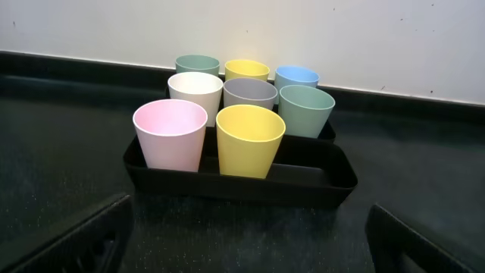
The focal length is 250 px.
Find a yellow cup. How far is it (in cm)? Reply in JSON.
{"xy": [251, 127], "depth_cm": 30.4}
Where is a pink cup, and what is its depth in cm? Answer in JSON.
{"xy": [169, 120], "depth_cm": 29.3}
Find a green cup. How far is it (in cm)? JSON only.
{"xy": [301, 123], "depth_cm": 34.3}
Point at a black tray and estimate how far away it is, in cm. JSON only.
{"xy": [308, 171], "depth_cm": 34.6}
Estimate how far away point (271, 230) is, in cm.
25.9
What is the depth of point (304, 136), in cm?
35.7
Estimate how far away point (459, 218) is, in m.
0.299
